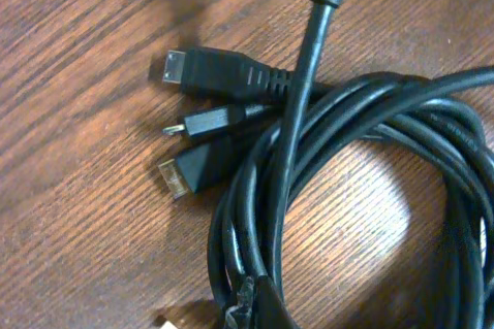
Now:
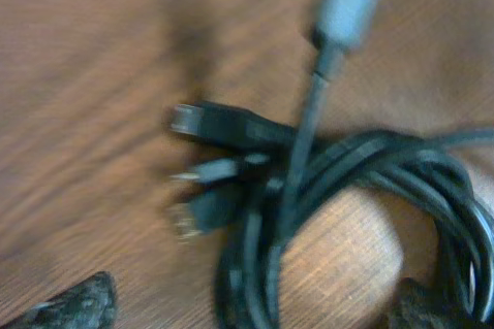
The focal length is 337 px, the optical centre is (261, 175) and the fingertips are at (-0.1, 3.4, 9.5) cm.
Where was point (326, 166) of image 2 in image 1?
[328, 111]
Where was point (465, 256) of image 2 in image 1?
[476, 211]
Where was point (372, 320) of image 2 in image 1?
[378, 282]
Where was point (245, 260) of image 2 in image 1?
[243, 217]
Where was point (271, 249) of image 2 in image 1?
[270, 206]
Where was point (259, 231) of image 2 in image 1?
[256, 187]
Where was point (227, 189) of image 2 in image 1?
[221, 144]
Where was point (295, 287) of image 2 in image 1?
[298, 251]
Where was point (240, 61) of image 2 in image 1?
[232, 2]
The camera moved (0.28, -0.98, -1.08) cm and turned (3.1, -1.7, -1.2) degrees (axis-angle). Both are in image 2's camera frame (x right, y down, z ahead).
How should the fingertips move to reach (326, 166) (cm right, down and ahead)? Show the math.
In image 1: (328, 111)
Lens distortion: small
With the camera's turn undone = (328, 111) rotated by (-3.1, 1.7, 1.2) degrees = (339, 131)
Disparity in y = 131 - 166 = -35 px
Pixels from centre = 131 - 175 = -44 px
Depth = (focal length · move down - pixels from centre · move ahead) / disparity = (337 · (-0.98) - (-44) · (-1.08)) / (-35) = (-330.26 - 47.52) / (-35) = -377.78 / (-35) = 10.8 cm
Right of the camera = (x - centre x) · depth / focal length = (326 - 261) · 10.8 / 337 = 2.1 cm
Down from the camera = (y - centre y) · depth / focal length = (166 - 175) · 10.8 / 337 = -0.3 cm
From the fingertips = (right, down, depth) - fingertips = (2.1, -0.3, 10.8) - (-0.1, 3.4, 9.5) = (2.2, -3.7, 1.3) cm
Between the fingers? no
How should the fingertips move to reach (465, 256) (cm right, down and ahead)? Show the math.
In image 1: (476, 211)
Lens distortion: small
With the camera's turn undone = (476, 211) rotated by (-3.1, 1.7, 1.2) degrees = (491, 235)
Disparity in x = 491 - 465 = 26 px
Pixels from centre = 491 - 261 = 230 px
Depth = (focal length · move right - pixels from centre · move ahead) / disparity = (337 · 0.28 - 230 · (-1.08)) / 26 = (94.36 - (-248.4)) / 26 = 342.76 / 26 = 13.2 cm
Right of the camera = (x - centre x) · depth / focal length = (465 - 261) · 13.2 / 337 = 8.0 cm
Down from the camera = (y - centre y) · depth / focal length = (256 - 175) · 13.2 / 337 = 3.2 cm
From the fingertips = (right, down, depth) - fingertips = (8.0, 3.2, 13.2) - (-0.1, 3.4, 9.5) = (8.1, -0.2, 3.7) cm
Between the fingers? no
